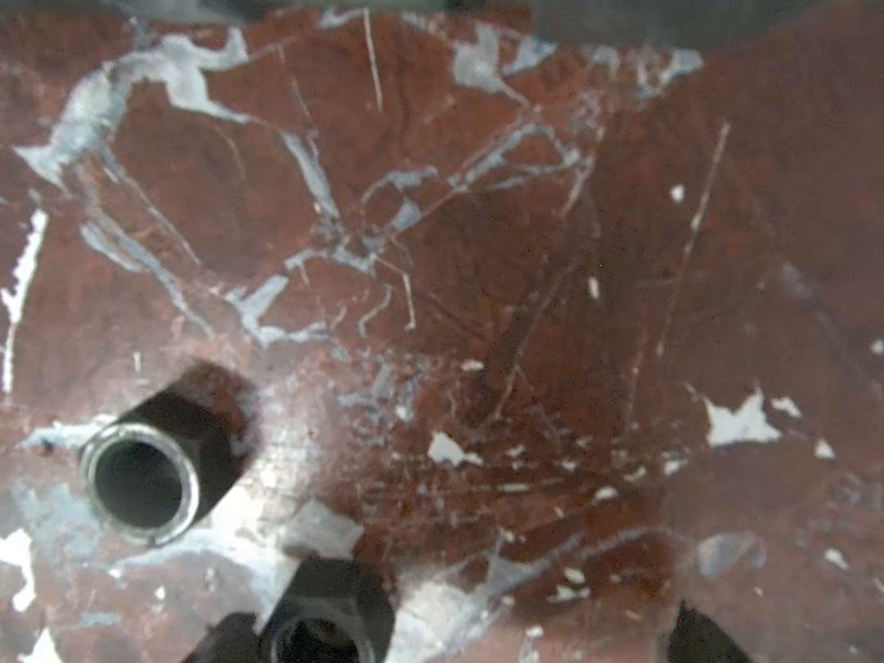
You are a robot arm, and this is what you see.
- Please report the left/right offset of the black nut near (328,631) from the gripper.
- left 0.9 in
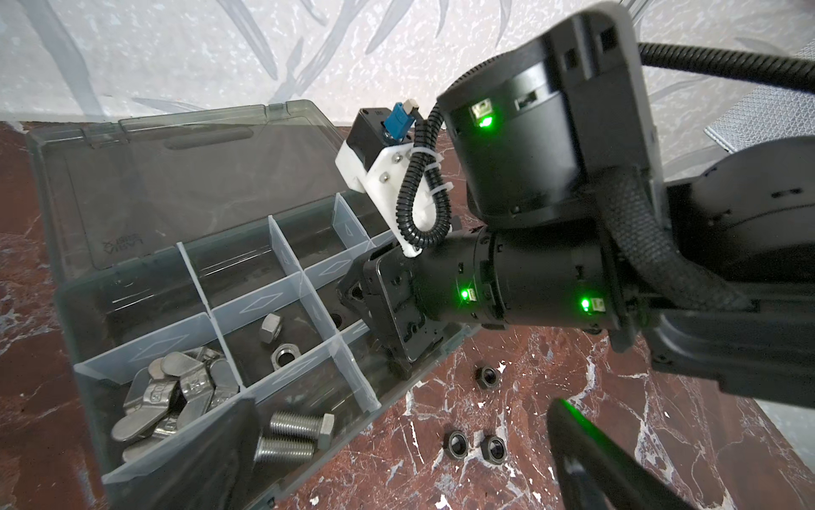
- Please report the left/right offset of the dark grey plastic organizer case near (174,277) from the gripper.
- left 8.1 in
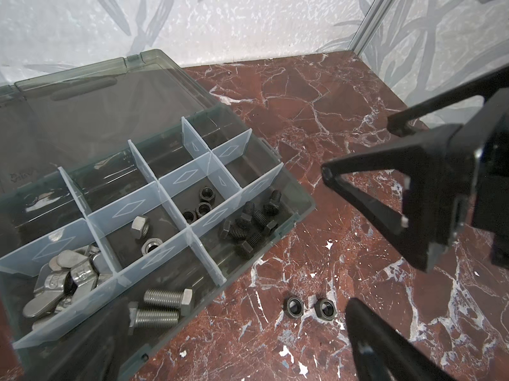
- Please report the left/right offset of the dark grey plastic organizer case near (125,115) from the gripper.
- left 6.9 in
